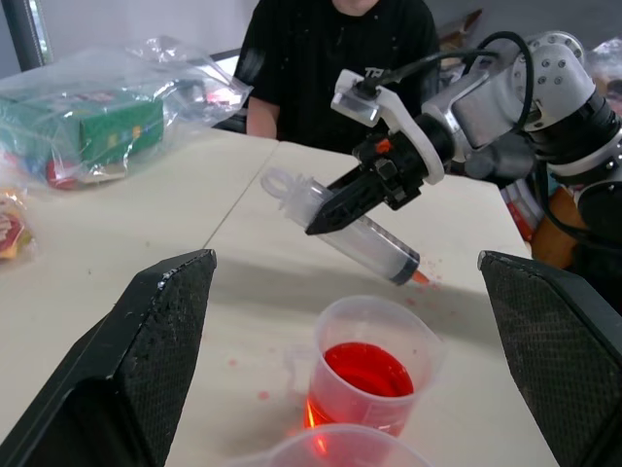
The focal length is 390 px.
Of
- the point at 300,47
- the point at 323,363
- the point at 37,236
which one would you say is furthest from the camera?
the point at 300,47

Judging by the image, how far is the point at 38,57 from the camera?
684mm

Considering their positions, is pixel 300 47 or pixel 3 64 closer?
pixel 3 64

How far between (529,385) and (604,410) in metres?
0.02

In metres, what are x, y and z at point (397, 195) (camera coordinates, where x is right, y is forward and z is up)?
(0.064, 0.289, 0.030)

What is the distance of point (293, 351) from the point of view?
0.991ft

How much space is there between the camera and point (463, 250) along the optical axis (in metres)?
0.47

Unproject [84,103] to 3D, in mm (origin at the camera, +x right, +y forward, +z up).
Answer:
(-259, 428, 149)

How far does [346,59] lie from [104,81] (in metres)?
0.55

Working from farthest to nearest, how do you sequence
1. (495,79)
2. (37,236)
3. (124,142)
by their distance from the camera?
(124,142) > (37,236) > (495,79)

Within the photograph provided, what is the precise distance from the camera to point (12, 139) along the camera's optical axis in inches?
16.29

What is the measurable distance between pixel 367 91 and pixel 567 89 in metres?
0.15

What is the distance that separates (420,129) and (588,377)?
0.799ft

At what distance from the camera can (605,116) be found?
11.43 inches

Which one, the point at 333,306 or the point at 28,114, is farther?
the point at 28,114

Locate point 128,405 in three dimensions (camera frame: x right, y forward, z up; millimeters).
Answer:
(-28, 58, -26)

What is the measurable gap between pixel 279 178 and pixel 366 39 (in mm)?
698

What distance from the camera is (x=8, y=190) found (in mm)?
379

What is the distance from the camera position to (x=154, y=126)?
1.750 ft

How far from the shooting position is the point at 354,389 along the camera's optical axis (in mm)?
207

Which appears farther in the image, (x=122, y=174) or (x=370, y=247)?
(x=122, y=174)

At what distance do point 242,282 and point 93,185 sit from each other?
0.25 meters

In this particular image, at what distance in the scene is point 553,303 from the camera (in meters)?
0.07
